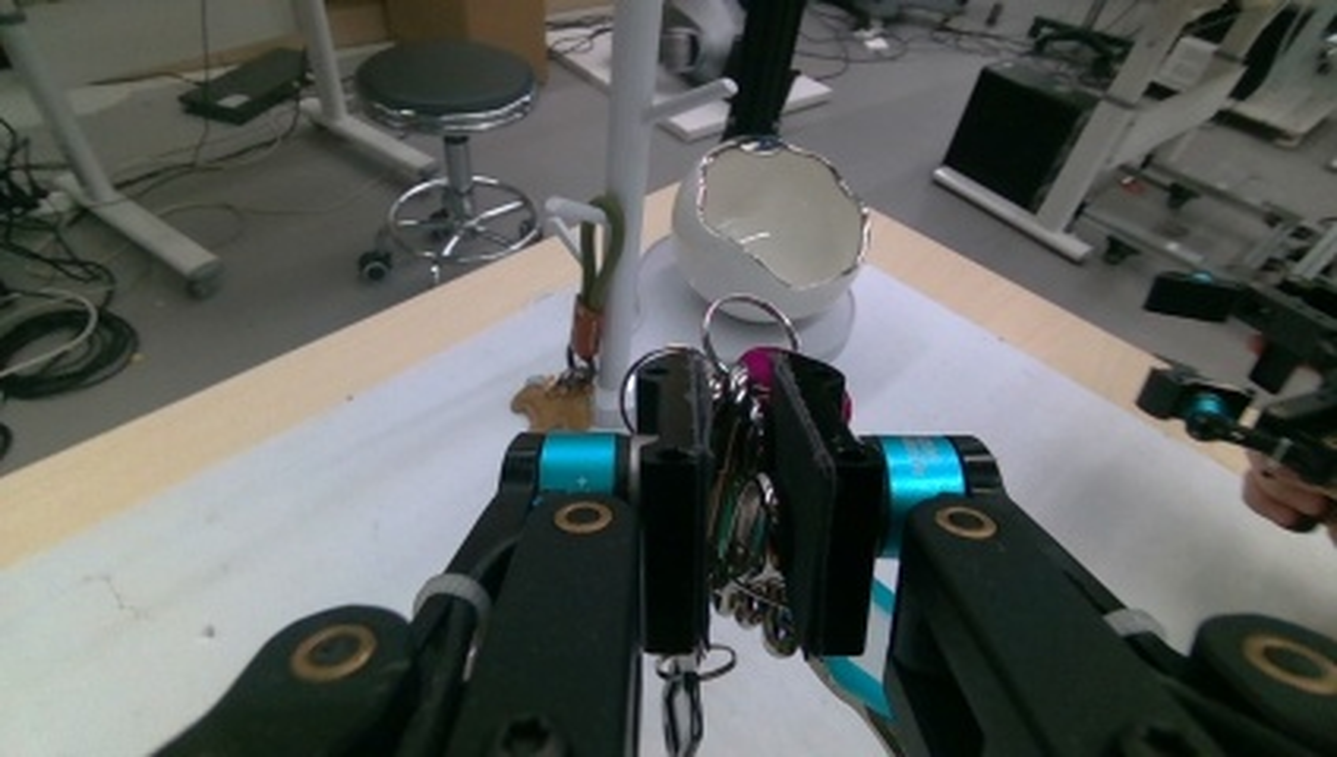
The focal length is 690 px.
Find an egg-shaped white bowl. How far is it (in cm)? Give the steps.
Pixel: (767, 209)
Edge pixels: (677, 206), (865, 247)
Size in the image = sqrt((865 - 677)^2 + (247 - 206)^2) = 192 px
True size: about 13.4 cm
Depth = focal length * true size / size in the image = 690 * 13.4 / 192 = 48.2 cm
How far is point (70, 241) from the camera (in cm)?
144.2
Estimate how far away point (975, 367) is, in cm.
51.0
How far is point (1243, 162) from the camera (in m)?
2.57
